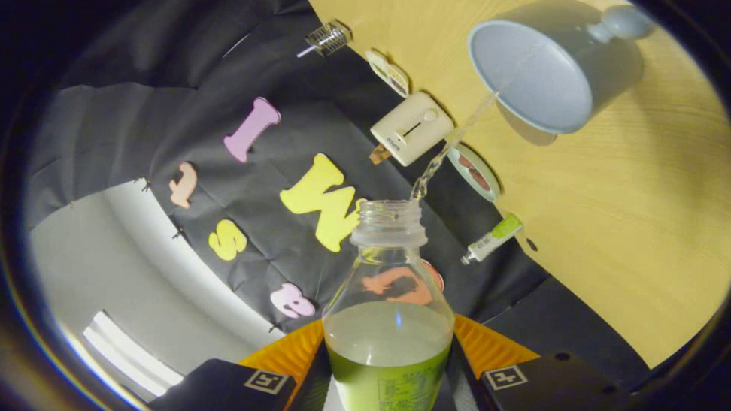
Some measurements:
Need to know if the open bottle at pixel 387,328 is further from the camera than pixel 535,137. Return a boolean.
false
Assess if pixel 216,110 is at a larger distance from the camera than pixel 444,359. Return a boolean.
true
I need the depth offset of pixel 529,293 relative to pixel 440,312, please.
0.687 metres
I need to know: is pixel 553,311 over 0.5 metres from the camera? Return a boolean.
true
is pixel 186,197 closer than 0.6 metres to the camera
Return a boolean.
false
